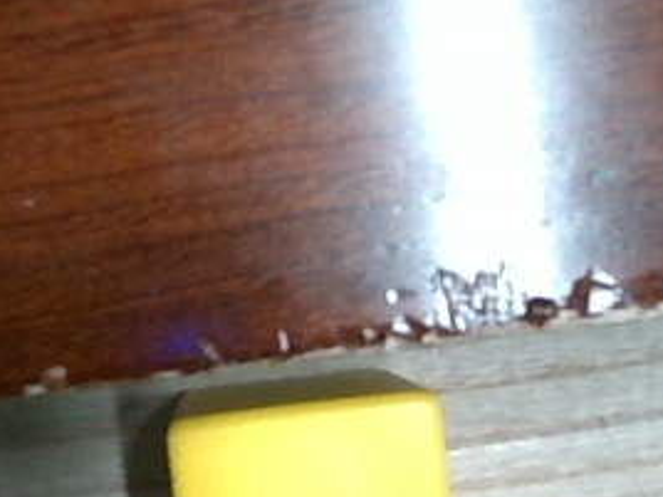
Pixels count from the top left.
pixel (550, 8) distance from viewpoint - 14.0cm
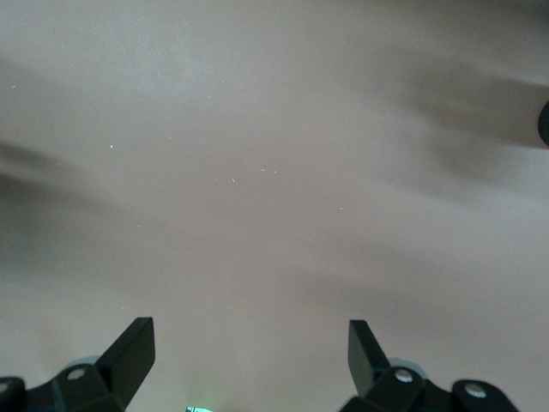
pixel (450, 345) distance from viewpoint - 62.4cm
